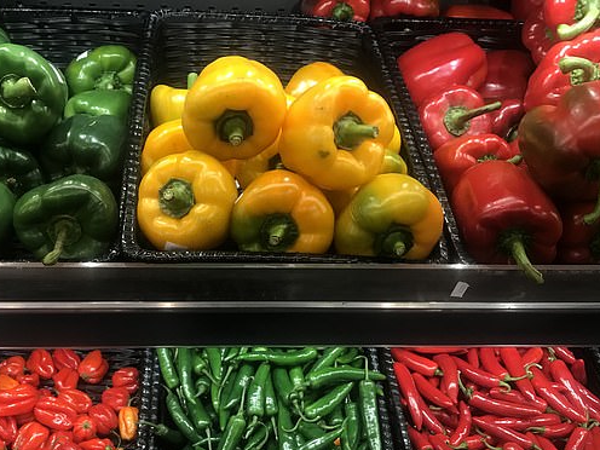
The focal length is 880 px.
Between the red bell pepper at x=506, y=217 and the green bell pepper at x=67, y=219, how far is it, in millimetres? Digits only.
349
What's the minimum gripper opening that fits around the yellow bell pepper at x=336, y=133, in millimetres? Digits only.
90
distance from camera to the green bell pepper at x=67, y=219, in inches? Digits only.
27.2
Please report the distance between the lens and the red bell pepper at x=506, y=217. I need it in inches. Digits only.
27.6
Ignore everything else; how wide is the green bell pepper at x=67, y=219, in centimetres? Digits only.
8.3
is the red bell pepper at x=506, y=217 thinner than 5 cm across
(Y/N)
N
